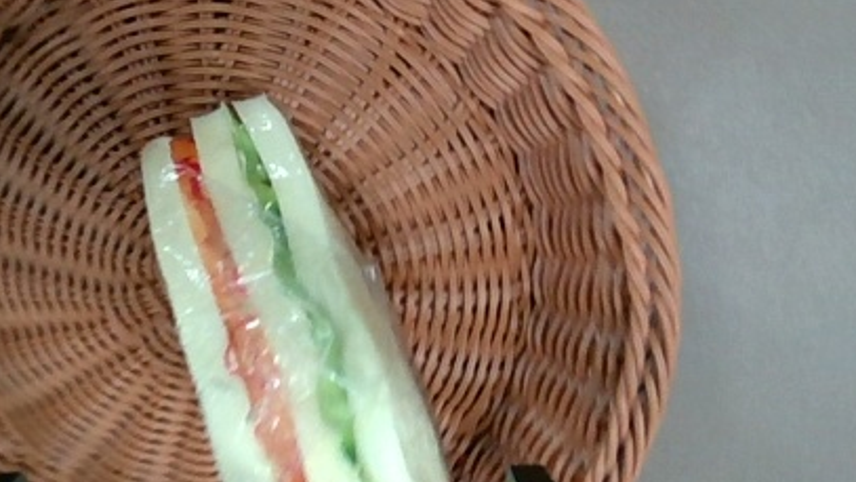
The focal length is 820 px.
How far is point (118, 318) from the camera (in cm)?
28.9
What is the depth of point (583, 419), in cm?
25.9
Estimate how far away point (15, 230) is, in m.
0.285
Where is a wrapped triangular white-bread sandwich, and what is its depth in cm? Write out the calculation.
Position in the image: (287, 371)
Endpoints: (197, 392), (396, 338)
Span in pixels = √((396 - 197)² + (392 - 338)²) = 206 px
Actual span ≈ 5.4 cm
Distance = focal length × actual span / span in pixels = 820 × 5.4 / 206 = 21.5 cm
